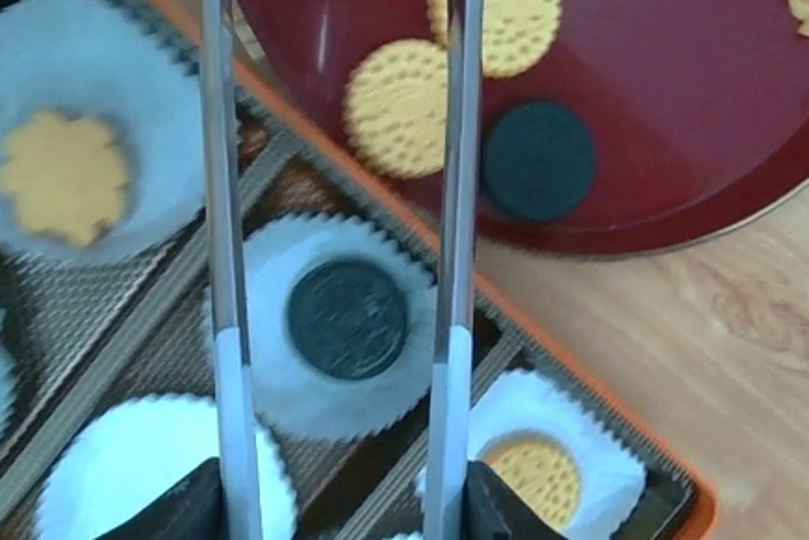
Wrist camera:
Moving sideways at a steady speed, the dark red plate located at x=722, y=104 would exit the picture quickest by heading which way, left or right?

right

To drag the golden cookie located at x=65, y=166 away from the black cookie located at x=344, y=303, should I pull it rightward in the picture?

no

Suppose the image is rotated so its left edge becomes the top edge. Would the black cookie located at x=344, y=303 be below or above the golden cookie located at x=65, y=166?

below

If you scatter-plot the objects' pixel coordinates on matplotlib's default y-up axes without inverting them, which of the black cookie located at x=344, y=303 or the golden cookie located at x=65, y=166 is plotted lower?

the golden cookie

